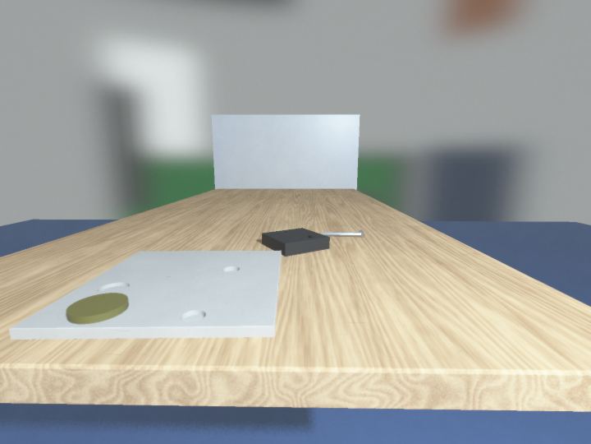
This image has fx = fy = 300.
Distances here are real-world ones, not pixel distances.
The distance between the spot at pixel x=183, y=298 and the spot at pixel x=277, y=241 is 18.6 cm.
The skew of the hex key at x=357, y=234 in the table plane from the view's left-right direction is 5 degrees.
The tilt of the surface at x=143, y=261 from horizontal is 0 degrees.
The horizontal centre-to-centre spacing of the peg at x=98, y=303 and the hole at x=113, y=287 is 4.9 cm.
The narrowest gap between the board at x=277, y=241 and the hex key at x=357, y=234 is 3.7 cm.
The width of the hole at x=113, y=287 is 2.7 cm.
